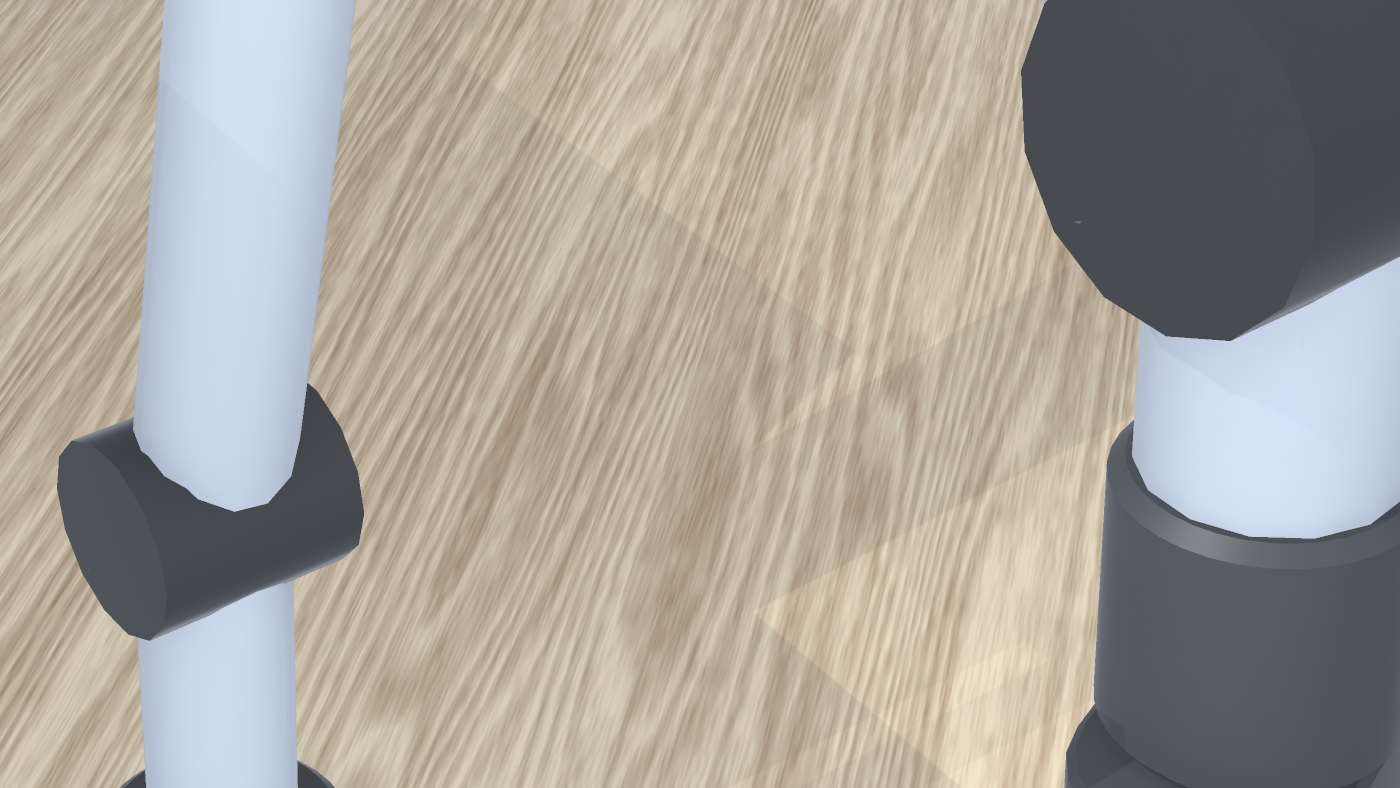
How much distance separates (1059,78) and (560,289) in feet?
2.688

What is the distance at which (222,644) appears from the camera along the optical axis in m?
0.885

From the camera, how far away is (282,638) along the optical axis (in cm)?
90.0

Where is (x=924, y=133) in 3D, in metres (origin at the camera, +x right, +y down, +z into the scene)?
(0.105, -0.122, 1.412)

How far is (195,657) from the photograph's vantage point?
0.887m

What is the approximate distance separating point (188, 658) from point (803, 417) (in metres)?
0.389

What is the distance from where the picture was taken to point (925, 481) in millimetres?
1188

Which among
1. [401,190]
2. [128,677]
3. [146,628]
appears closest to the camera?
[146,628]

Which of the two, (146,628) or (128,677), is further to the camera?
(128,677)

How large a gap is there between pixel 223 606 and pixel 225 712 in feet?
0.138

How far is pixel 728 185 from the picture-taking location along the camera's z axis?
136.3 cm

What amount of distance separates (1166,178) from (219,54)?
1.125 feet

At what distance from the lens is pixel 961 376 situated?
4.099ft

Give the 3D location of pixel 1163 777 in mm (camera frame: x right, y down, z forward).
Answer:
(82, 68, 530)

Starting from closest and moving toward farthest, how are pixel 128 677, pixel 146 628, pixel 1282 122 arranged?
pixel 1282 122
pixel 146 628
pixel 128 677

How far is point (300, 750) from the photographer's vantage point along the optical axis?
1038 mm

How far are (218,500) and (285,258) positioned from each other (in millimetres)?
91

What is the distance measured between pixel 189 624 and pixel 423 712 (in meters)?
0.191

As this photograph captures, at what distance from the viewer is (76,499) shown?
0.875m

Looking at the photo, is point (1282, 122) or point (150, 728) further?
point (150, 728)

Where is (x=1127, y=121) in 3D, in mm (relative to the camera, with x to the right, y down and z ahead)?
(66, -42, 464)

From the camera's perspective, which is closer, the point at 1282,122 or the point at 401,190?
the point at 1282,122

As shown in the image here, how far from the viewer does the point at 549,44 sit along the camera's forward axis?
1460mm
